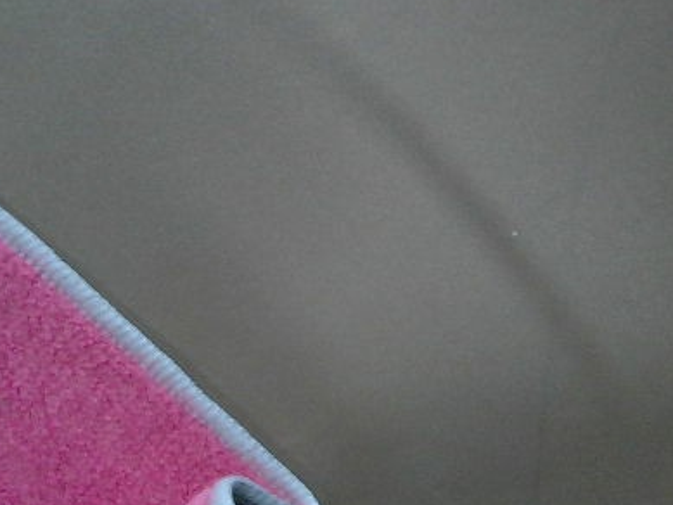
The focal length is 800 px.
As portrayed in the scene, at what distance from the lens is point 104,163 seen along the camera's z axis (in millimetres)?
194

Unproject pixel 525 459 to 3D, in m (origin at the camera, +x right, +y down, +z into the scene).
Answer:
(0.049, 0.054, 0.211)

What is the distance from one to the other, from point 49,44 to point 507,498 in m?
0.163

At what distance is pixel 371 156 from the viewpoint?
19.9 centimetres

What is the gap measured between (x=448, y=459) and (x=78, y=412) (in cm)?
9.6

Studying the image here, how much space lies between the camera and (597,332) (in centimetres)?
20.8

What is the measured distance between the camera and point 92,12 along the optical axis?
19.0 centimetres

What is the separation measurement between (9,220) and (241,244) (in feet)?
0.190

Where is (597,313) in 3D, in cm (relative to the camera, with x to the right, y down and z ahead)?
(6.6, 1.6, 20.7)

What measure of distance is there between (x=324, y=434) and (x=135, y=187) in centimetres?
7.9

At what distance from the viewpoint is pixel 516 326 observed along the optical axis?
0.206m

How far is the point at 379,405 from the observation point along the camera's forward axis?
0.206 metres

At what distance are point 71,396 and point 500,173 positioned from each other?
12.1 centimetres

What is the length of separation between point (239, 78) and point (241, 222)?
0.115 ft

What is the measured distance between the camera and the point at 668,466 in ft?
0.699

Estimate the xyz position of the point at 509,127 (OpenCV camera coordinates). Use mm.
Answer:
(42, -31, 200)

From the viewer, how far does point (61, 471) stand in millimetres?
201

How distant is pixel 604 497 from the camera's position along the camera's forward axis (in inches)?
8.39
